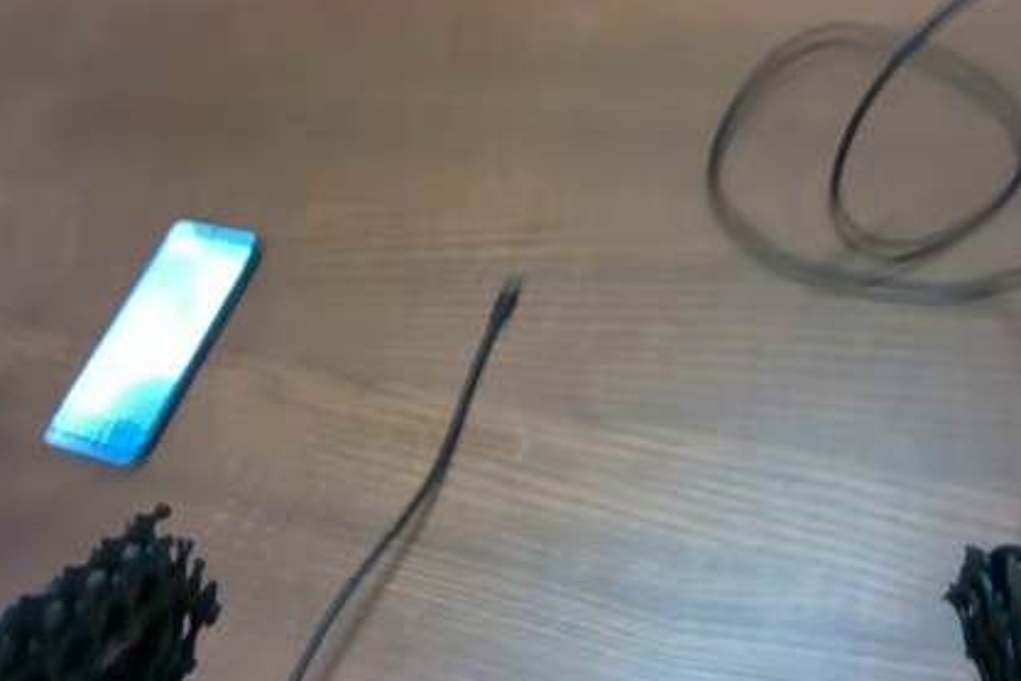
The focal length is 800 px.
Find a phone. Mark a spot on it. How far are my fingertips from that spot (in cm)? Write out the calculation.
Where the fingertips would meet: pixel (591, 584), depth ~ 9.5 cm
Phone: pixel (113, 415), depth ~ 47.8 cm
Forward = object depth - fingertip depth = 47.8 - 9.5 = 38.3 cm
Right of the fingertips ~ -29.0 cm
Down from the fingertips ~ 4.0 cm
Straight-line distance = sqrt(forward**2 + right**2 + down**2) = sqrt(38.3**2 + (-29.0)**2 + 4.0**2) = 48.2 cm
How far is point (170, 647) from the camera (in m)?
0.09
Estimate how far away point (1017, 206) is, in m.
0.45
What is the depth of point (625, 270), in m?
0.47
